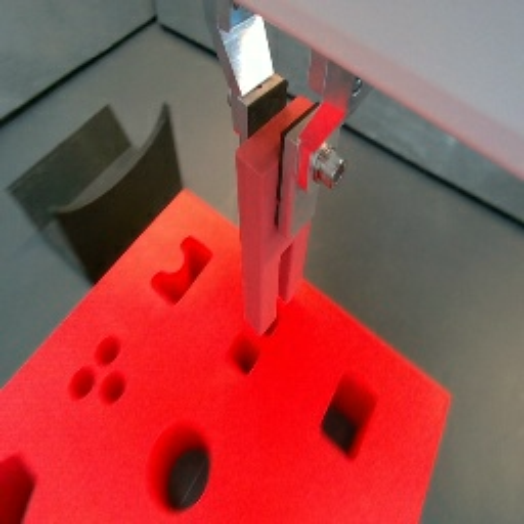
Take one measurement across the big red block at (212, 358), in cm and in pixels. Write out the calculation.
Actual span ≈ 23.8 cm
Edges: (33, 358), (402, 358)
Apparent span = 402 - 33 = 369 px
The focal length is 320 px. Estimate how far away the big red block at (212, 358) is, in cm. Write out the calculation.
Distance = focal length · actual span / apparent span = 320 · 23.8 / 369 = 20.6 cm
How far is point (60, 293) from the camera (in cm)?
28.2
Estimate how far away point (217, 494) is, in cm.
17.1
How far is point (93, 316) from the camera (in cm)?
21.8
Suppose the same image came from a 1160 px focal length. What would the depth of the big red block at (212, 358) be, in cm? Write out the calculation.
Distance = focal length · actual span / apparent span = 1160 · 23.8 / 369 = 74.8 cm
